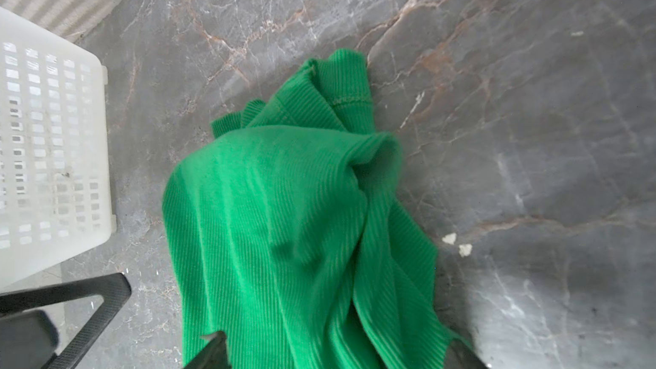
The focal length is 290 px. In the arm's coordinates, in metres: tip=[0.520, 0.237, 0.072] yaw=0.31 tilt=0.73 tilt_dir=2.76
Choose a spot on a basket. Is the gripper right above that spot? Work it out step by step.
Basket: pixel (35, 144)
Going straight down, the gripper lands at: (361, 328)
Offset right in the picture ≈ -0.315 m
Offset up in the picture ≈ 0.083 m
Picture right, in the arm's axes = (cos(yaw), sin(yaw)) = (cos(0.31), sin(0.31)) = (0.952, 0.305)
Picture up, in the arm's axes = (-sin(yaw), cos(yaw)) = (-0.305, 0.952)
Move = offset right * picture right + offset up * picture up = -0.315 * (0.952, 0.305) + 0.083 * (-0.305, 0.952) = (-0.325, -0.017) m
Goal = tip + move = (0.520, 0.237) + (-0.325, -0.017) = (0.195, 0.220) m
Distance to move = sqrt((-0.325)^2 + (-0.017)^2) = 0.325 m
Lined up (within 0.02 m)? 0.325 >= 0.02, so no
